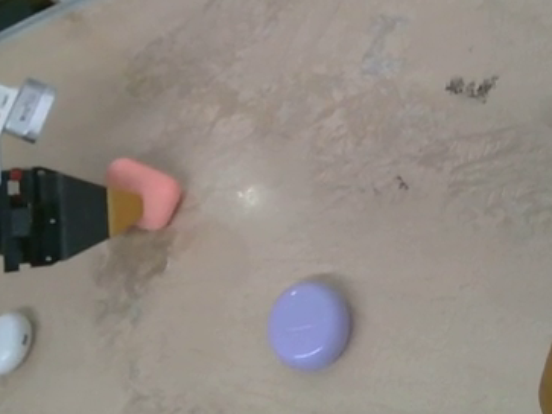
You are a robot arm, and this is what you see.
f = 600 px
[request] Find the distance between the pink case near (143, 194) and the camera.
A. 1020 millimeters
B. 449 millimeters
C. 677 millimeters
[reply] B
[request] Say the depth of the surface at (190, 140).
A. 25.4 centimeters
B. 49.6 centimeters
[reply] B
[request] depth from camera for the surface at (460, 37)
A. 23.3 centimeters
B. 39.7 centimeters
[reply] B
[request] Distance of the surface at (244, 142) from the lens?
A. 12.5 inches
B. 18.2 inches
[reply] B
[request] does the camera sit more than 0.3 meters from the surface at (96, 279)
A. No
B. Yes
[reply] B
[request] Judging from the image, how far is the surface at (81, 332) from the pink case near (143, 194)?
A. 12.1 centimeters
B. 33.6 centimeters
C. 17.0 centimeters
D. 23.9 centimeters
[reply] A
